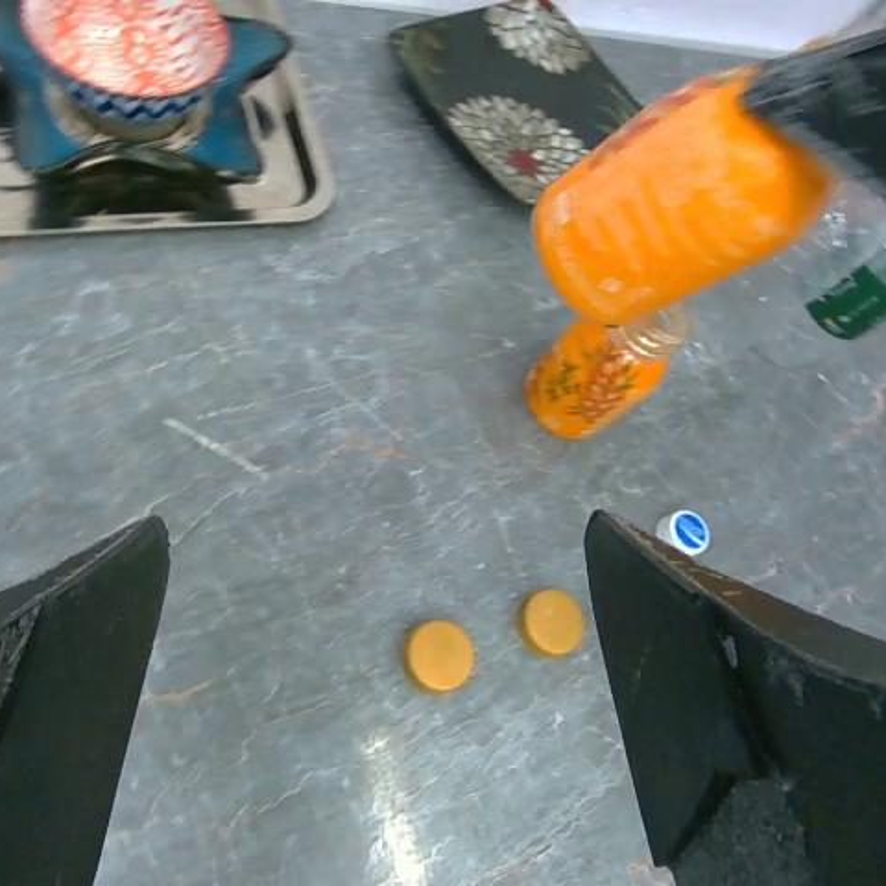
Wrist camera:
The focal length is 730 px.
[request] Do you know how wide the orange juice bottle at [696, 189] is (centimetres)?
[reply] Somewhere near 8.6 centimeters.
